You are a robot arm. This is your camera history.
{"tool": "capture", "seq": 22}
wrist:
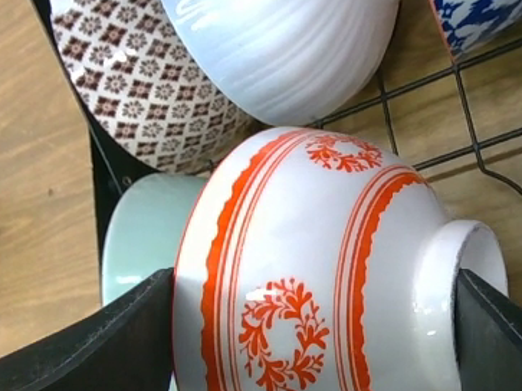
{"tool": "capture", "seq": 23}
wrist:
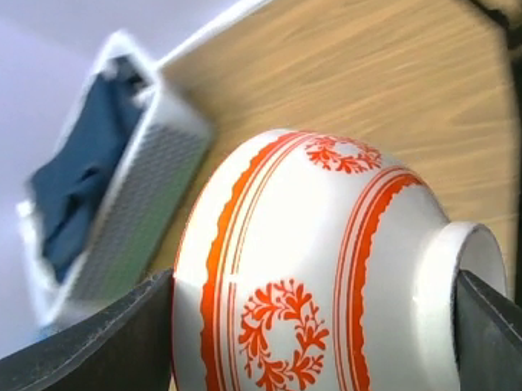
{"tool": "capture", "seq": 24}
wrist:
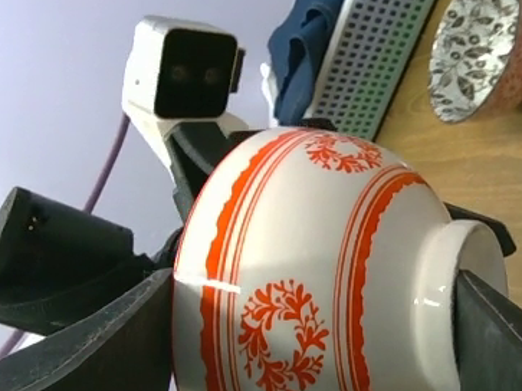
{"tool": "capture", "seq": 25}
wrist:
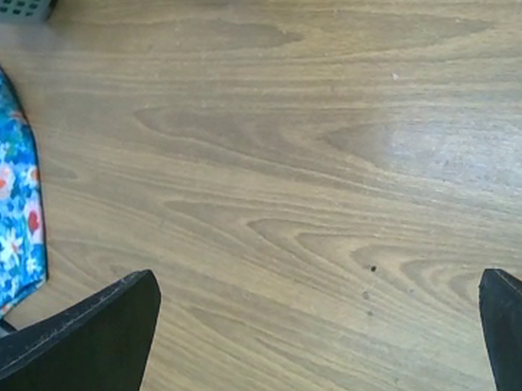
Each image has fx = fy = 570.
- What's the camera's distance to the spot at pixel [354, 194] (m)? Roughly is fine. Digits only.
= 0.33
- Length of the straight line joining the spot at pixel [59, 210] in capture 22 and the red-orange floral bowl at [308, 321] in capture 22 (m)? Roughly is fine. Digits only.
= 0.34
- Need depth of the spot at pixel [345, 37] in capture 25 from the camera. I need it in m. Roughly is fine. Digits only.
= 0.35
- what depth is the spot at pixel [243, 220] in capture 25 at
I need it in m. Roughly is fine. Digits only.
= 0.40
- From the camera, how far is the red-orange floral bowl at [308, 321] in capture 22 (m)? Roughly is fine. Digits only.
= 0.13
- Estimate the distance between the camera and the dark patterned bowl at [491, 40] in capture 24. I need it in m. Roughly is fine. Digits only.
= 0.43
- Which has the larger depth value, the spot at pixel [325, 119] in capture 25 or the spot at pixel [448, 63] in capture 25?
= spot at pixel [325, 119] in capture 25
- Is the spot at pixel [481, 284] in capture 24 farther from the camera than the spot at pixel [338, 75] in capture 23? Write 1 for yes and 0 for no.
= 0
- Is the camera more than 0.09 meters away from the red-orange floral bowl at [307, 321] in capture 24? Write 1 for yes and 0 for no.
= 1
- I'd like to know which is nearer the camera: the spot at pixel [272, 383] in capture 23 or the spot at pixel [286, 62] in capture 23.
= spot at pixel [272, 383] in capture 23
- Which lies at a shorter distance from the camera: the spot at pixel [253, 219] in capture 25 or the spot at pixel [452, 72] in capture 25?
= spot at pixel [452, 72] in capture 25
